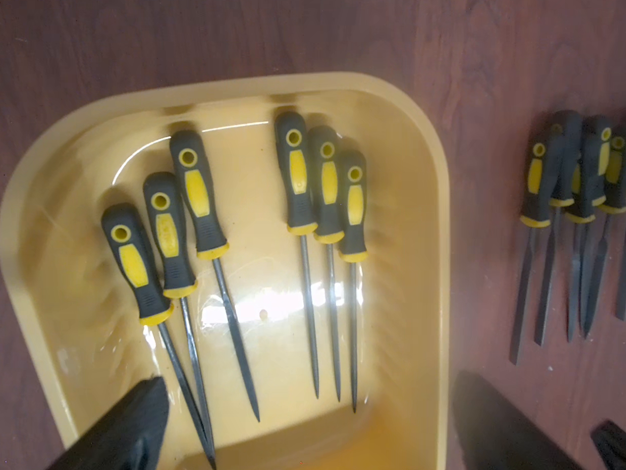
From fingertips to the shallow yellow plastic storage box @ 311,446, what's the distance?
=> 180 millimetres
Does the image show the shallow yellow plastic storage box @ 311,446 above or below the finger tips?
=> below
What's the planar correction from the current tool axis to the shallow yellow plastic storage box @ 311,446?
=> left by 1 millimetre; down by 164 millimetres
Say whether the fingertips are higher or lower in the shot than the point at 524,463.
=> higher
